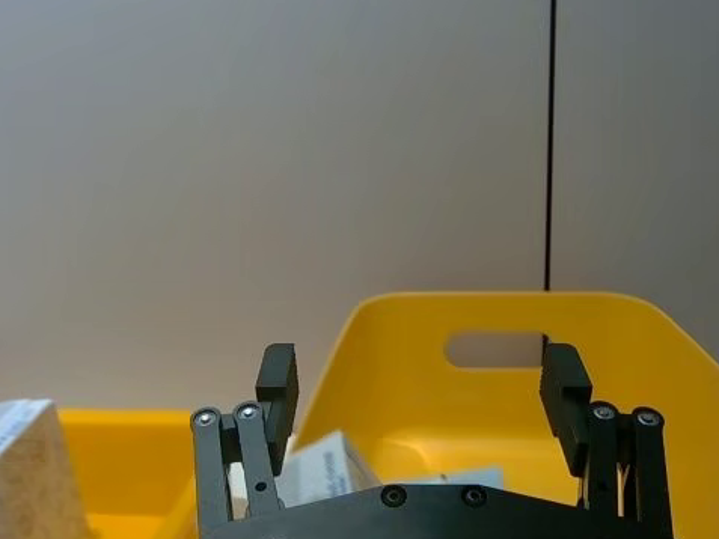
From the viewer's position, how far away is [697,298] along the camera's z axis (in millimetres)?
433

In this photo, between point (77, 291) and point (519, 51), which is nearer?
point (519, 51)

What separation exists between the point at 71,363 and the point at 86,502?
0.417 ft

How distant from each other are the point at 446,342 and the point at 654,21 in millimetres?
269

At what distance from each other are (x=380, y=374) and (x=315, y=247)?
0.104 m

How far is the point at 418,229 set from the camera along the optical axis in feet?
1.414

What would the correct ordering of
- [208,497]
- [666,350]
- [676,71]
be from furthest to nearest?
[676,71], [666,350], [208,497]

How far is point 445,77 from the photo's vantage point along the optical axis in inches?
15.71

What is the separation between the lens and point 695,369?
12.69 inches

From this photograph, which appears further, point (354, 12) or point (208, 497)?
point (354, 12)

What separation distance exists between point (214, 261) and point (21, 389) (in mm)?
200

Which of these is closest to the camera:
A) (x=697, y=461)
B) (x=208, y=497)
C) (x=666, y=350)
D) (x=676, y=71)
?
(x=208, y=497)

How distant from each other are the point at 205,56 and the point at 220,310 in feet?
0.610

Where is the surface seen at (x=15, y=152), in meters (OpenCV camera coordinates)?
(-0.247, -0.084, 0.431)

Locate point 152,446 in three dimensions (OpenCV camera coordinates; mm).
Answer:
(-128, 109, 375)

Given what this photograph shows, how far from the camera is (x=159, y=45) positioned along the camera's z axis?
40.4 centimetres

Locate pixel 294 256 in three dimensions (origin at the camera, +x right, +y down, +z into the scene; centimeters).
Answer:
(-4.8, -1.0, 44.3)

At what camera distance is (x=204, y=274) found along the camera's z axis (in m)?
0.451

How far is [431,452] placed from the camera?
44.6 centimetres

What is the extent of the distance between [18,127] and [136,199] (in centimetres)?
9.5

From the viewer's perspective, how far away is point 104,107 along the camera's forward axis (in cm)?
41.7

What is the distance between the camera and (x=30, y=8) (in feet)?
1.316

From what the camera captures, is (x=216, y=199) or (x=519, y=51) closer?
(x=519, y=51)
